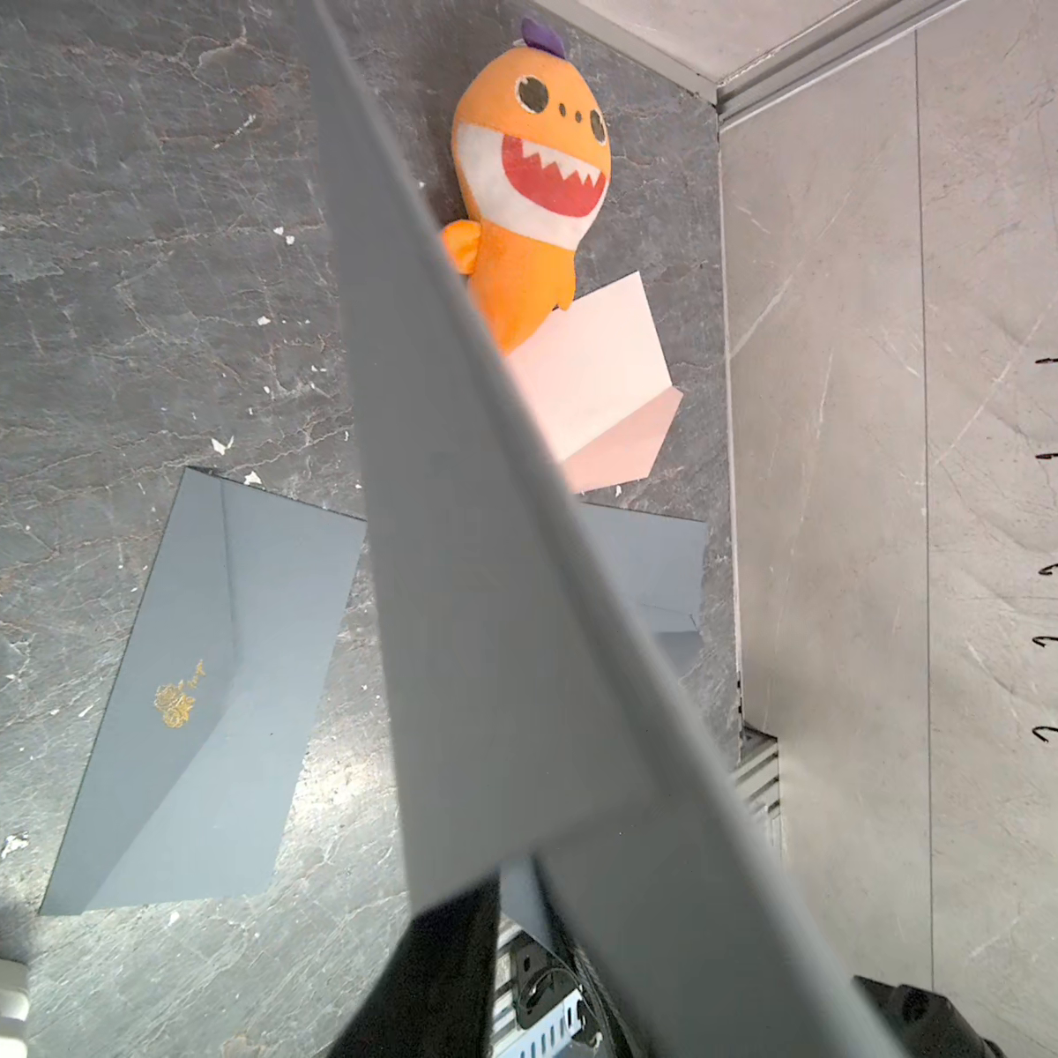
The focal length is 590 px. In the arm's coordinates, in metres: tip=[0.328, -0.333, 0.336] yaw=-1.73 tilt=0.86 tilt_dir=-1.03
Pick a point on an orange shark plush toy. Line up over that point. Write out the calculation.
Orange shark plush toy: at (531, 183)
Spot straight below the gripper: (190, 620)
Gap right in the image ≈ 0.175 m
Gap up in the image ≈ 0.261 m
Image right, in the arm's axes = (cos(yaw), sin(yaw)) = (cos(-1.73), sin(-1.73)) = (-0.159, -0.987)
Image up, in the arm's axes = (-sin(yaw), cos(yaw)) = (0.987, -0.159)
Move = gap right × image right + gap up × image up = 0.175 × (-0.159, -0.987) + 0.261 × (0.987, -0.159) = (0.230, -0.214) m
New position = tip + move = (0.328, -0.333) + (0.230, -0.214) = (0.558, -0.547) m
Length of the move = √(0.230² + (-0.214)²) = 0.314 m
Lined up to begin with (within 0.02 m)? 0.314 ≥ 0.02, so no
